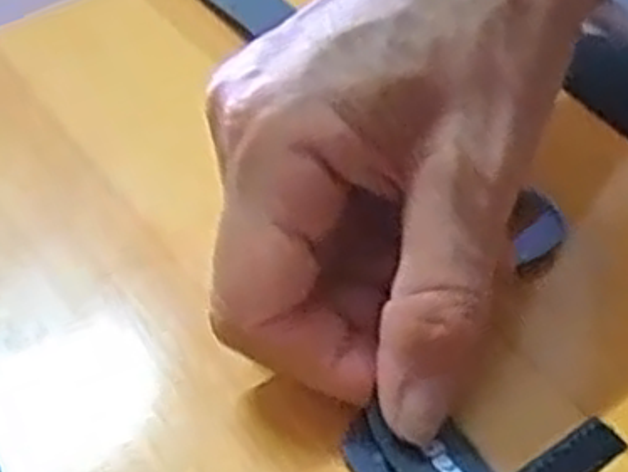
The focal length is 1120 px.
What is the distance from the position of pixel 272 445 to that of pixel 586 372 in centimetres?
7.5

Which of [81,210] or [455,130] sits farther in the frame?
[81,210]

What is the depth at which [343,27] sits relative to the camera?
0.232m

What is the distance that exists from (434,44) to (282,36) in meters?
0.037

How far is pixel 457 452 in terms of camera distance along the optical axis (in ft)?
0.793

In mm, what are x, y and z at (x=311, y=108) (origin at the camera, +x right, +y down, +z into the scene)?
(0, -26, 227)

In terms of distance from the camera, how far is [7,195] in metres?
0.301

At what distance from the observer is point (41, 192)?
0.991 feet

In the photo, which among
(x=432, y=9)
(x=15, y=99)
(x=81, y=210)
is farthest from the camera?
(x=15, y=99)

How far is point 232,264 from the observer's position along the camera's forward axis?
23.3cm

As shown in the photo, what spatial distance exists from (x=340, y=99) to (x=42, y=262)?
0.324ft

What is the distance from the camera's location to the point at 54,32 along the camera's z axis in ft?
1.138

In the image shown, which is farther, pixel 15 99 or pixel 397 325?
pixel 15 99

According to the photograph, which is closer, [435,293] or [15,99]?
[435,293]

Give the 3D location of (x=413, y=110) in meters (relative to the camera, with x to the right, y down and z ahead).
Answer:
(0.020, -0.026, 0.228)

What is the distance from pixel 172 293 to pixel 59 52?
10.3 cm

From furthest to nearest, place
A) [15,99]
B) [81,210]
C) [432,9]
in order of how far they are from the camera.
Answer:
[15,99]
[81,210]
[432,9]

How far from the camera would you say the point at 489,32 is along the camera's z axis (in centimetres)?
22.6

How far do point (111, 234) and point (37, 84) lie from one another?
0.225 feet

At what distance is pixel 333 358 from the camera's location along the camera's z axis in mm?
241

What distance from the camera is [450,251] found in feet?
0.752

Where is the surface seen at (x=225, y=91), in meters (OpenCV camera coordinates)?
(-0.019, -0.031, 0.244)

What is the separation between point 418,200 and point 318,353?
0.040 meters
